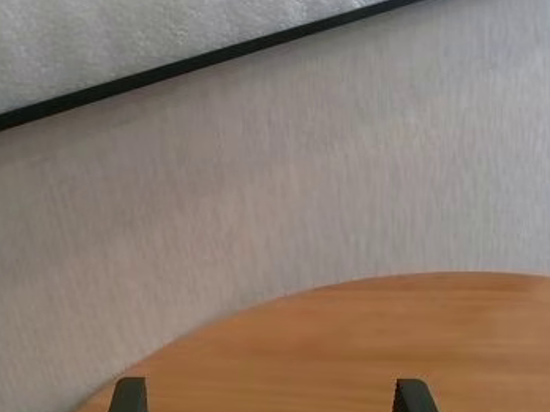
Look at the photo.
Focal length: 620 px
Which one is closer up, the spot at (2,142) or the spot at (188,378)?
the spot at (2,142)
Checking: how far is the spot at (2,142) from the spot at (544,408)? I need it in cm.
~42.3 centimetres
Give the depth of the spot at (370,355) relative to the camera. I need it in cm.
~51.0 centimetres
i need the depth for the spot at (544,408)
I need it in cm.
~42.5 centimetres
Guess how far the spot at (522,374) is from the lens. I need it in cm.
~46.0 centimetres
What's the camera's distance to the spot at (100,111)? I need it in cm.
~49.3 centimetres
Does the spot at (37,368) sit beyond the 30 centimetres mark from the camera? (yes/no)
yes
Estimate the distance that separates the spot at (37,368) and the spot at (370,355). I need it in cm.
~27.3 centimetres
